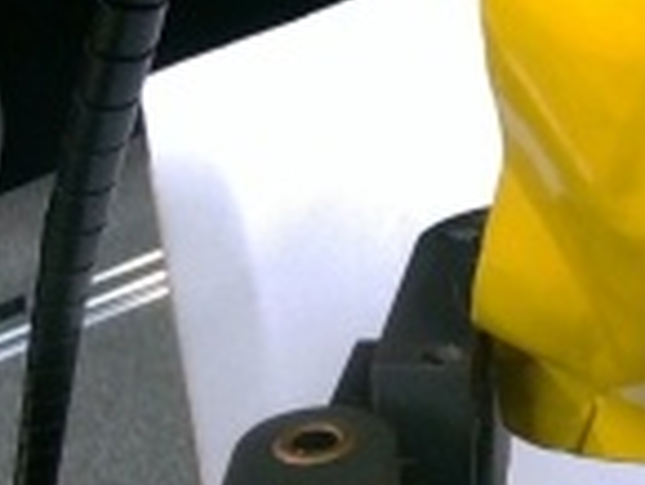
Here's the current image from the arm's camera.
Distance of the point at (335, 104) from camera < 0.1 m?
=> No
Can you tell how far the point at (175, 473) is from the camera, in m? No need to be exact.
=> 1.09 m
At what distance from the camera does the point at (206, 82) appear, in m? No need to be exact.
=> 0.38 m
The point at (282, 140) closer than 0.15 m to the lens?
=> No
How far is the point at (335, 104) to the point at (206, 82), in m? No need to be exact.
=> 0.06 m
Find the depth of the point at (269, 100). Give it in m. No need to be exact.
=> 0.36 m
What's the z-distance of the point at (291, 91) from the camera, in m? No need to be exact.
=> 0.36 m
